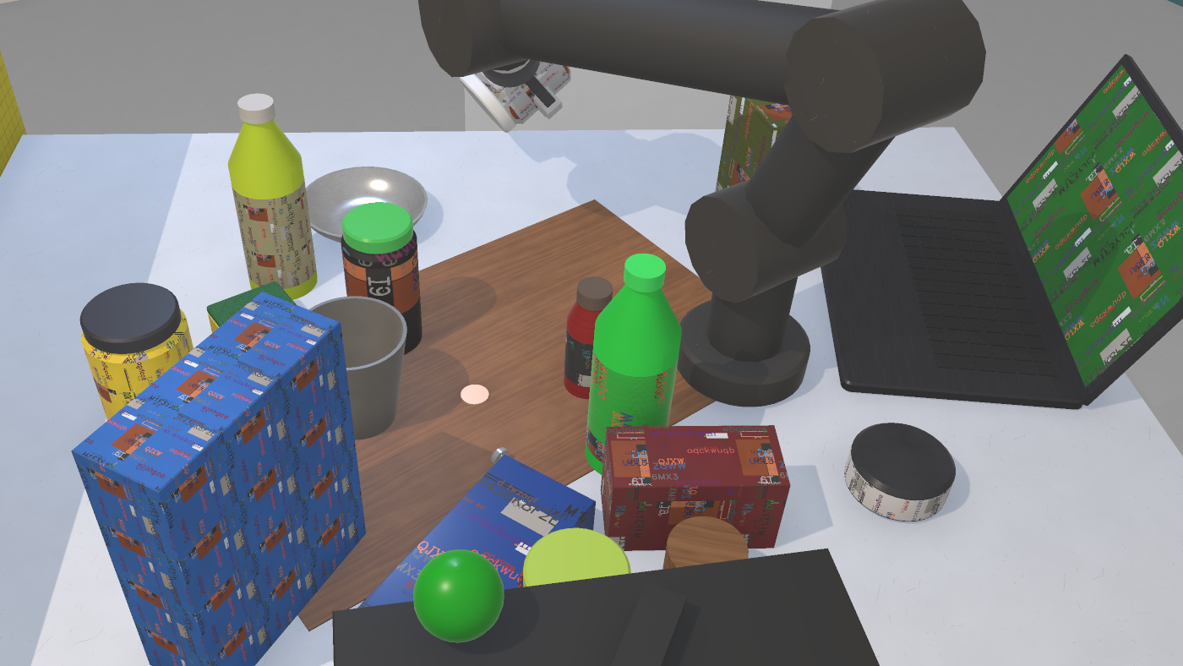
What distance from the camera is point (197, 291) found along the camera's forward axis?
1060 millimetres

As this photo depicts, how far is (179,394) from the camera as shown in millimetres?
652

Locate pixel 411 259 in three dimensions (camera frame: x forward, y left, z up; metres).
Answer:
(0.942, 0.154, 0.063)

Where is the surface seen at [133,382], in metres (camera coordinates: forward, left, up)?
(0.838, 0.348, -0.038)

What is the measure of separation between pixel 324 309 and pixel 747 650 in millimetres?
501

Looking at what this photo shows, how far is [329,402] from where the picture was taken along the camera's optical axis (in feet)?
2.401

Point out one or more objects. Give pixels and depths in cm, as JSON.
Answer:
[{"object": "bottle", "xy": [633, 357], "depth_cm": 81.6}, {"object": "can", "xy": [899, 472], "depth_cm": 88.6}]

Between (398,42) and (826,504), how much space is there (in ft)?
8.535

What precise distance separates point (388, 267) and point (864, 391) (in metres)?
0.440

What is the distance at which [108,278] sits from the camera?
1.067 metres

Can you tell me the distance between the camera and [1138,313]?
0.967 m

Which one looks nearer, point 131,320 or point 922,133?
point 131,320

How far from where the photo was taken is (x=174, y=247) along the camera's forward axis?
1110mm

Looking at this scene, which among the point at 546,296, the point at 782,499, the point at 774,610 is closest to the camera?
the point at 774,610

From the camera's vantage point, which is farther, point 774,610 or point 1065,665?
point 1065,665

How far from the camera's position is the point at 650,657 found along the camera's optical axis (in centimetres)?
53.4

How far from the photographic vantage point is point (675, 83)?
840 mm

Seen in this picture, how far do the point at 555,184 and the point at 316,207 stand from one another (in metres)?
0.264
